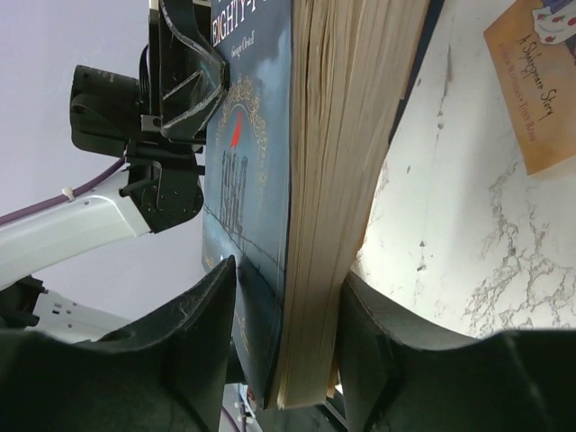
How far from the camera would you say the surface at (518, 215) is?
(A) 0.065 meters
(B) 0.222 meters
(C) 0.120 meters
(B)
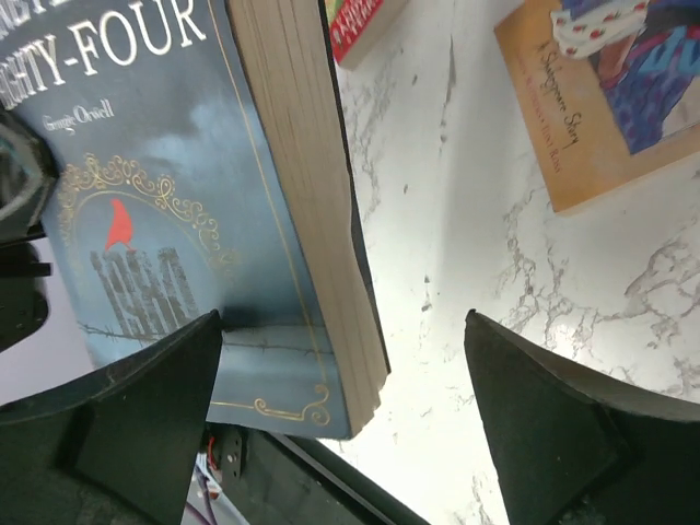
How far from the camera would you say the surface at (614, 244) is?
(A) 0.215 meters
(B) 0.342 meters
(A)
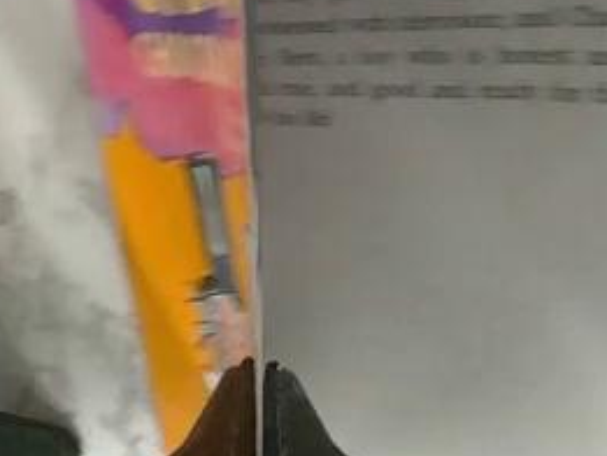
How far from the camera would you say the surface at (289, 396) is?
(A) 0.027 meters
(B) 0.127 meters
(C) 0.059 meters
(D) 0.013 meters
(B)
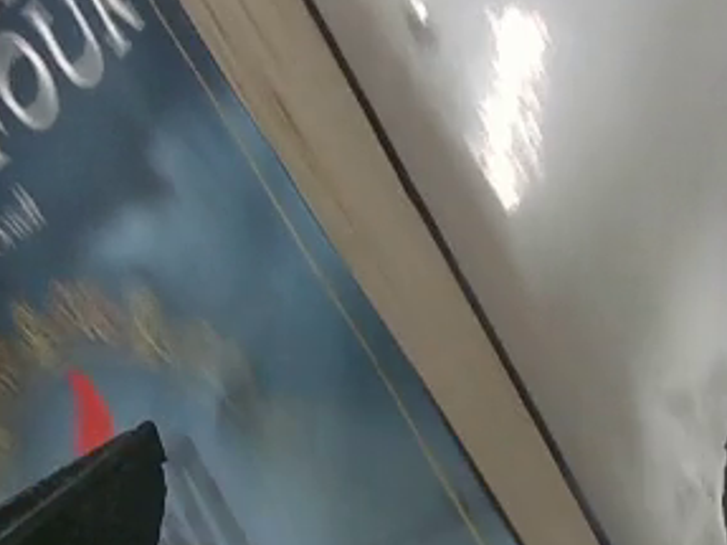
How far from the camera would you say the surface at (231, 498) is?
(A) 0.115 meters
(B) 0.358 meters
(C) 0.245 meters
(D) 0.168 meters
(D)
